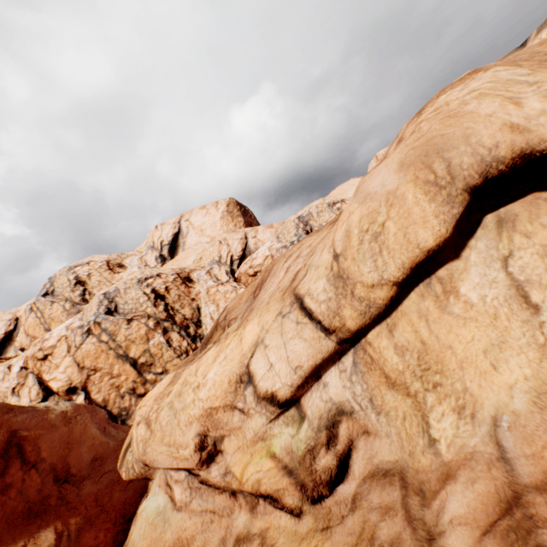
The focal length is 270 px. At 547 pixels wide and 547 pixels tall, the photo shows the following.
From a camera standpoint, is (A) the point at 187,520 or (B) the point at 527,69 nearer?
(B) the point at 527,69

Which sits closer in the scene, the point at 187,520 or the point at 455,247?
the point at 455,247

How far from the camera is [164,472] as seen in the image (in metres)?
8.60

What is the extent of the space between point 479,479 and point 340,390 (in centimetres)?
278

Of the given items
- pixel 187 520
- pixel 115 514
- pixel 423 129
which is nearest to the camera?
pixel 423 129

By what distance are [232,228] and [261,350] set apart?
6736 centimetres

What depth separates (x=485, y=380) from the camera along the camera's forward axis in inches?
196

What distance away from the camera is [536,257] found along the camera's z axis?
503 centimetres

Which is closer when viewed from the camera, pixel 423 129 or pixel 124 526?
pixel 423 129

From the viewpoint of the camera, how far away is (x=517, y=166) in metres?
5.45

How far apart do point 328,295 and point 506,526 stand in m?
4.86

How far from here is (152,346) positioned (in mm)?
32188

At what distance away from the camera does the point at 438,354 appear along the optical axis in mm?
5375

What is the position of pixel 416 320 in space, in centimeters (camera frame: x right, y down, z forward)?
(301, 100, 574)

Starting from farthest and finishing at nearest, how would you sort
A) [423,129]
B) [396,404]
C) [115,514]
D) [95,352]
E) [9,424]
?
[95,352] → [115,514] → [9,424] → [423,129] → [396,404]

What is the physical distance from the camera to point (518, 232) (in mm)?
5375

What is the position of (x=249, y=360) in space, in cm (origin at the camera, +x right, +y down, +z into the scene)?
(-64, 227, 716)

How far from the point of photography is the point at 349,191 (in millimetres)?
55250

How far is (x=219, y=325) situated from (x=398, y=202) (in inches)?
333

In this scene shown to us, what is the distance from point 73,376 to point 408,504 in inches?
1416

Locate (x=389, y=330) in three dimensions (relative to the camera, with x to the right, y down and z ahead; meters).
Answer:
(2.57, 1.26, 6.07)

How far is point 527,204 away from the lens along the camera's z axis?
5738 millimetres

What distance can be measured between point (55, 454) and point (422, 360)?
15.1 metres
